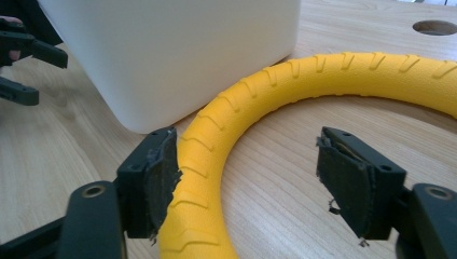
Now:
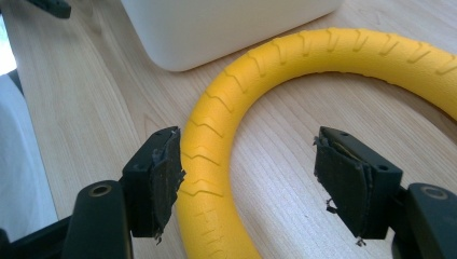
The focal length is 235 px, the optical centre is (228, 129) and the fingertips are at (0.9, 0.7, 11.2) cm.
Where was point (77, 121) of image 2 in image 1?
[42, 208]
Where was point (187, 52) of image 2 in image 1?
[158, 108]
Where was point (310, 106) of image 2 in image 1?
[295, 133]
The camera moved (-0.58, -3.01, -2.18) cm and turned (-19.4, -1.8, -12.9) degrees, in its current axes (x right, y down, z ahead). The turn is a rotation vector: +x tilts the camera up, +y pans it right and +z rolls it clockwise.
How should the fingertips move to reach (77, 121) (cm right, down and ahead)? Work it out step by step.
In image 1: (42, 208)
Lens distortion: small
Without the rotation = (42, 208) rotated by (19.4, 1.8, 12.9) degrees = (54, 85)
Disparity in y = 85 − 121 = -36 px
Pixels from centre = 85 − 129 = -44 px
Depth = (focal length × move down − pixels from centre × move ahead) ÷ disparity = (235 × (-3.01) − (-44) × (-2.18)) ÷ (-36) = (-707.35 − 95.92) ÷ (-36) = -803.27 ÷ (-36) = 22.3 cm
Right of the camera ≈ -14.5 cm
Down from the camera ≈ -0.7 cm
Offset = (right, down, depth) − fingertips = (-14.5, -0.7, 22.3) − (0.9, 0.7, 11.2) = (-15.4, -1.4, 11.1) cm
Between the fingers? no
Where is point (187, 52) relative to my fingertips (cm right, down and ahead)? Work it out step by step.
In image 1: (158, 108)
Lens distortion: small
Without the rotation = (158, 108) rotated by (19.4, 1.8, 12.9) degrees = (176, 7)
Disparity in y = 7 − 52 = -45 px
Pixels from centre = 7 − 129 = -122 px
Depth = (focal length × move down − pixels from centre × move ahead) ÷ disparity = (235 × (-3.01) − (-122) × (-2.18)) ÷ (-45) = (-707.35 − 265.96) ÷ (-45) = -973.31 ÷ (-45) = 21.6 cm
Right of the camera = (x − centre x) × depth ÷ focal length = (187 − 228) × 21.6 ÷ 235 = -3.8 cm
Down from the camera = (y − centre y) × depth ÷ focal length = (52 − 129) × 21.6 ÷ 235 = -7.1 cm
Offset = (right, down, depth) − fingertips = (-3.8, -7.1, 21.6) − (0.9, 0.7, 11.2) = (-4.7, -7.8, 10.4) cm
Between the fingers? no
